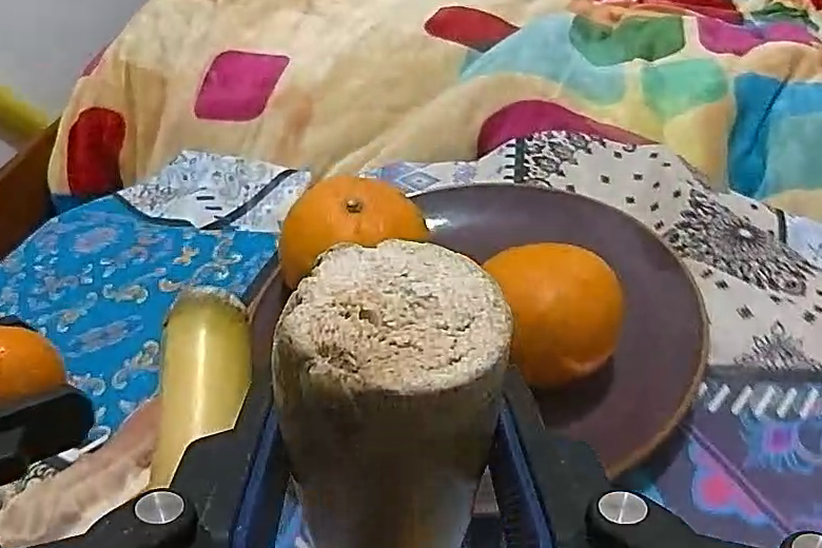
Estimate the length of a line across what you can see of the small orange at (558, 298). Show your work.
True span ≈ 5.2 cm
Edges: (542, 243), (583, 377)
Span in the image = √((583 - 542)² + (377 - 243)²) = 140 px
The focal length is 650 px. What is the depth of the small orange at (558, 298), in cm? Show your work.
Distance from the camera = focal length × true span / span in the image = 650 × 5.2 / 140 = 24.1 cm
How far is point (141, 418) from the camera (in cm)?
25.5
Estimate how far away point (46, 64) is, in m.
1.417
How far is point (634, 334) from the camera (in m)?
0.257
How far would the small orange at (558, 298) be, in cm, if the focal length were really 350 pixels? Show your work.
Distance from the camera = focal length × true span / span in the image = 350 × 5.2 / 140 = 13.0 cm
